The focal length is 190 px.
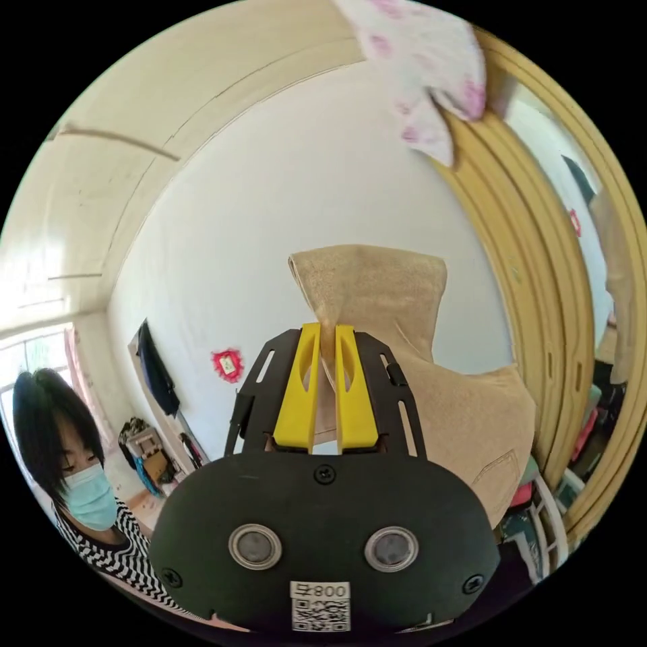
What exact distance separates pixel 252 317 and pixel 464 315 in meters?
0.872

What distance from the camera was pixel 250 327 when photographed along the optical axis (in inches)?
31.60

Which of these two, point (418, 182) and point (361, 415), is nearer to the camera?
point (361, 415)

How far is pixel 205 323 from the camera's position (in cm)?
84.1

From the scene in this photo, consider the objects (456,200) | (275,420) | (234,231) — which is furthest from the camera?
(234,231)

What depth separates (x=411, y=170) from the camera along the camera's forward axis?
0.531 m

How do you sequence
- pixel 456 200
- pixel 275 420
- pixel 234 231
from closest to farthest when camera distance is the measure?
pixel 275 420 < pixel 456 200 < pixel 234 231

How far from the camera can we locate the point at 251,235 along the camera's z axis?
71.5 cm

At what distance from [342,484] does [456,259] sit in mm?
770

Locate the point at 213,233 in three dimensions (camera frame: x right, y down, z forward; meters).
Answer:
(-0.551, -0.459, 0.745)

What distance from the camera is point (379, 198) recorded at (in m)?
0.586

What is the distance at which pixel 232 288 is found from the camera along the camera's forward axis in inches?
30.67

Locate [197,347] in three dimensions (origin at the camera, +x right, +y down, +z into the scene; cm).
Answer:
(-71.0, 10.2, 88.1)

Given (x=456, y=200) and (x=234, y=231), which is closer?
(x=456, y=200)

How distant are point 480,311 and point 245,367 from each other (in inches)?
41.57

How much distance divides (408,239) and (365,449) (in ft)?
2.326

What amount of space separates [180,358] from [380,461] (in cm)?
126.7

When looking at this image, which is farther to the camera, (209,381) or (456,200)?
(209,381)

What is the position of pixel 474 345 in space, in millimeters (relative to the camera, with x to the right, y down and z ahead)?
(585, 67, 614)

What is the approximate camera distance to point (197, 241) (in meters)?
0.767

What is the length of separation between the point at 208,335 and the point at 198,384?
0.349m

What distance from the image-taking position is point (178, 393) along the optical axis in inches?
39.36

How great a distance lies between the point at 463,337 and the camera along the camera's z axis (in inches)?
24.27
